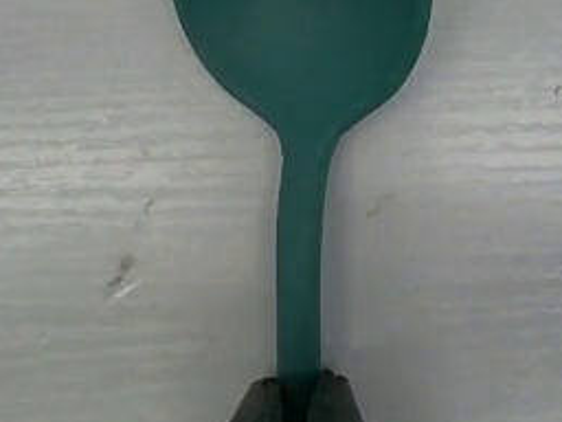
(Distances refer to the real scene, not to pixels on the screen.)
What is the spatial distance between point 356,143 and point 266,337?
0.036 m

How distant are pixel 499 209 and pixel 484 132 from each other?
1.3 centimetres

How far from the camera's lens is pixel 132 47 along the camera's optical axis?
0.142 metres

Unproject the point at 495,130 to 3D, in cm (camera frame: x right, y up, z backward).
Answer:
(3.5, 1.3, -14.1)

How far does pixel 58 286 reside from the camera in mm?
147

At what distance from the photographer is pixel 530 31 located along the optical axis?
138 mm

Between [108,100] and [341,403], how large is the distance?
0.061 meters

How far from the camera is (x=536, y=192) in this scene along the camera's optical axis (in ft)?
0.464

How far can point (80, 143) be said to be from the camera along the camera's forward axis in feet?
0.474

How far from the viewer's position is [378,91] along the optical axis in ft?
0.438

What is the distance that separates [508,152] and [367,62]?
0.028m

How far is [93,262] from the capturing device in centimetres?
14.7

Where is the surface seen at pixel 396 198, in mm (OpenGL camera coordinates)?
(19, 2, -143)

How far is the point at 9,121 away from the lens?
0.474 ft

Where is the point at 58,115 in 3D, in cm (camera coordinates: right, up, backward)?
(-3.6, 1.5, -14.4)

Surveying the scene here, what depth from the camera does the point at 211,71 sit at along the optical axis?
13.7cm

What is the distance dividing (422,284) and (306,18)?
47 millimetres

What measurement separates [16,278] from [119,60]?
1.58 inches
